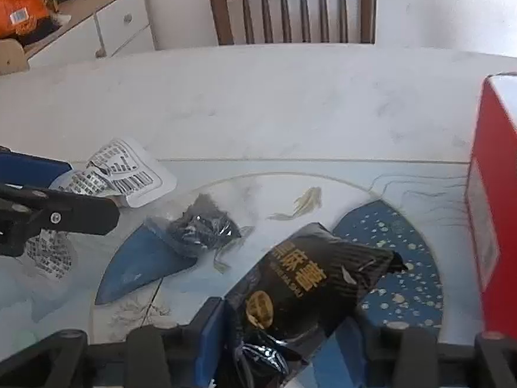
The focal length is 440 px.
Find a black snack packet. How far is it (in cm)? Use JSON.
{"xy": [294, 297], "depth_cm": 12.2}
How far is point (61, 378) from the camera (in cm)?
6.6
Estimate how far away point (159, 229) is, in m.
0.34
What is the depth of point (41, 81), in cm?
65.1
